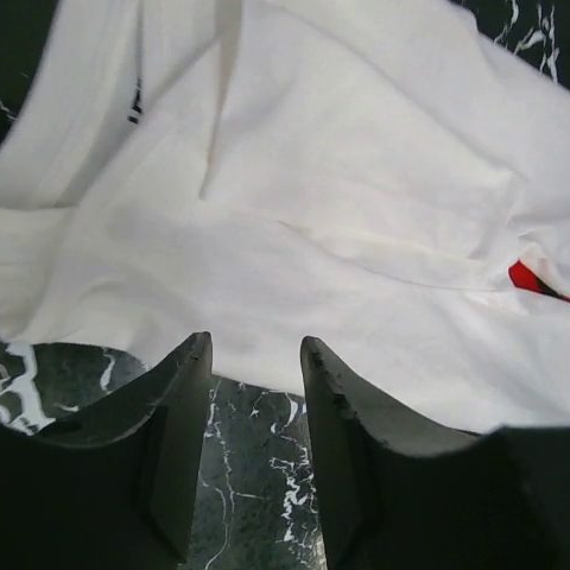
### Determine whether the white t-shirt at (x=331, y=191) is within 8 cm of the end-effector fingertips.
No

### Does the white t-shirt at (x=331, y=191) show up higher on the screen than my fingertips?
Yes

